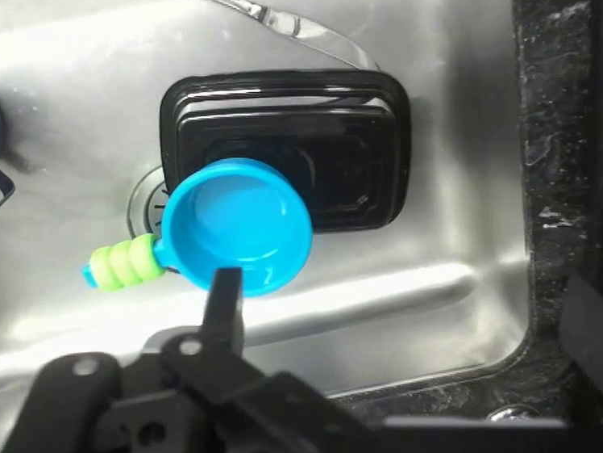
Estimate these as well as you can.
### Which one is more distant from the lens: the spot at pixel (289, 295) or the knife near (249, 6)?
Between the spot at pixel (289, 295) and the knife near (249, 6), the one lying at greater depth is the spot at pixel (289, 295).

### Camera-to-blue pan near (240, 220) range?
From the viewpoint of this photo, the blue pan near (240, 220) is 49.6 centimeters away.

### Which is nearest the camera out of the spot at pixel (306, 299) and the spot at pixel (218, 132)?
Checking the spot at pixel (306, 299) against the spot at pixel (218, 132), the one with less depth is the spot at pixel (218, 132).

### Give me the range from the camera to the spot at pixel (419, 33).
Along the camera's viewing axis, the spot at pixel (419, 33) is 50.1 centimeters out.

### From where this photo was taken, how far away is the spot at pixel (147, 123)?
The image puts the spot at pixel (147, 123) at a depth of 52.2 centimeters.

